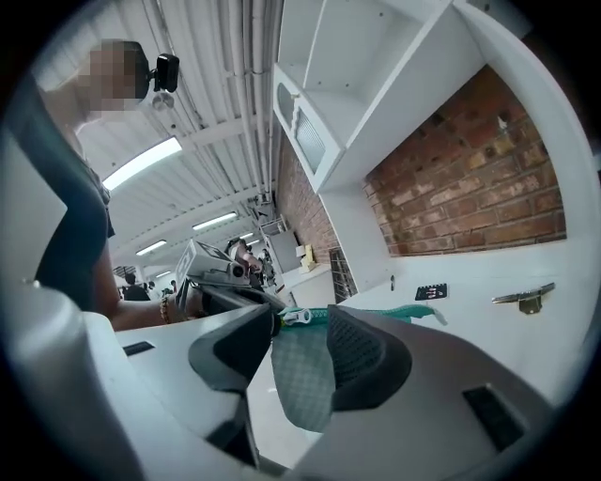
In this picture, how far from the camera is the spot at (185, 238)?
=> About 152.3 inches.
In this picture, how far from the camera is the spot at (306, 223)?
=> About 80.3 inches.
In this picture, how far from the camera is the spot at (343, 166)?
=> About 18.2 inches.
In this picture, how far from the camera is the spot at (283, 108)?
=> About 22.9 inches.
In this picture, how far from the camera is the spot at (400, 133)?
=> About 13.0 inches.
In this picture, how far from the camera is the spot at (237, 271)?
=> About 8.1 inches.
